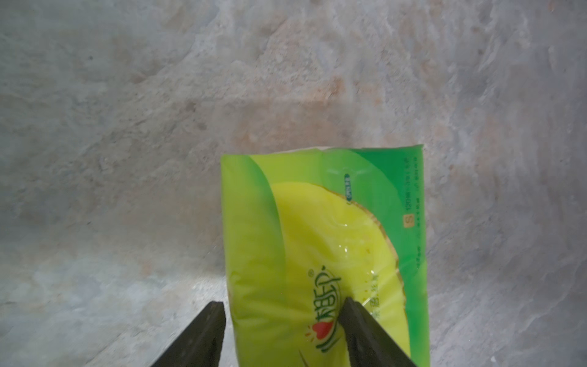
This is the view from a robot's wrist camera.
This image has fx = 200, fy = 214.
In end-effector coordinates, the vertical delta from the gripper's pointing axis to the green pack near (317, 238) is 3.4 centimeters up.
The green pack near (317, 238) sits 8.4 centimeters from the camera.
Seen from the wrist camera, the green pack near (317, 238) is offset from the fingertips by 1.3 centimeters to the right.
